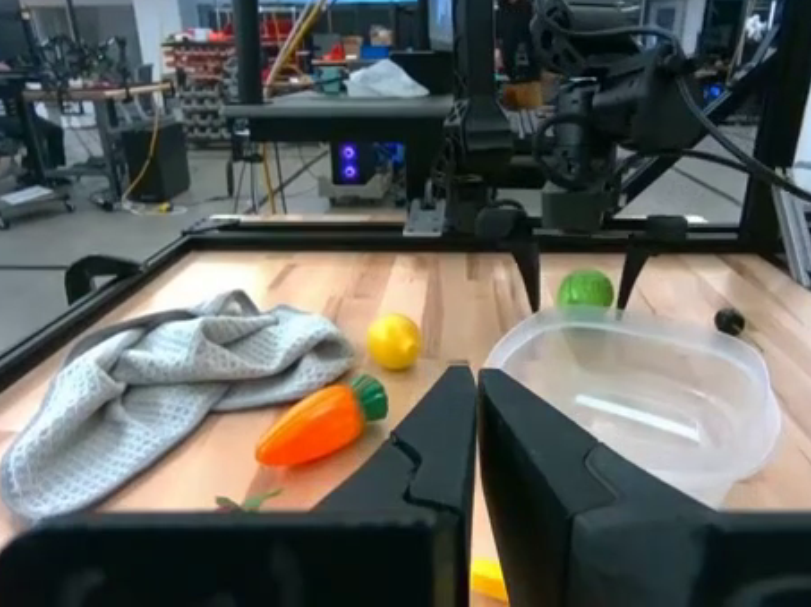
Input: What would the orange carrot measure tip to tip (cm)? Just the number.
Output: 8.9
Input: Which is nearer to the camera, would you say: the grey cloth or the orange carrot?
Output: orange carrot
Input: What distance separates the yellow lemon from the camera (cm)? Just the number.
Output: 45.5
Input: Can I get the width of the orange carrot (cm)? Just the number.
Output: 3.8
